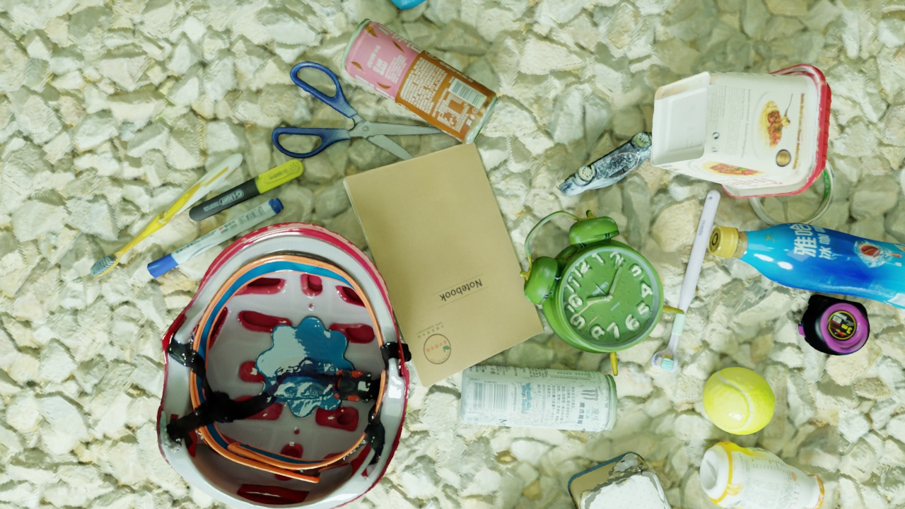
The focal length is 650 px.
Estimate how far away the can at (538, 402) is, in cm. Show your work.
Edges: (461, 393), (617, 402)
Physical span across the view ≈ 15.3 cm
Span in pixels = √((617 - 461)² + (402 - 393)²) = 156 px
Distance = focal length · physical span / span in pixels = 650 · 15.3 / 156 = 63.8 cm
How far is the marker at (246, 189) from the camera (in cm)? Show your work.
Edges: (190, 217), (303, 164)
Physical span across the view ≈ 12.5 cm
Span in pixels = √((303 - 190)² + (217 - 164)²) = 125 px
Distance = focal length · physical span / span in pixels = 650 · 12.5 / 125 = 65.0 cm
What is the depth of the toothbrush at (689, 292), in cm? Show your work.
Edges: (710, 190), (662, 369)
Physical span across the view ≈ 18.8 cm
Span in pixels = √((710 - 662)² + (369 - 190)²) = 185 px
Distance = focal length · physical span / span in pixels = 650 · 18.8 / 185 = 66.1 cm
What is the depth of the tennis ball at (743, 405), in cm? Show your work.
Edges: (702, 400), (775, 400)
Physical span across the view ≈ 7.1 cm
Span in pixels = 775 - 702 = 73 px
Distance = focal length · physical span / span in pixels = 650 · 7.1 / 73 = 63.2 cm
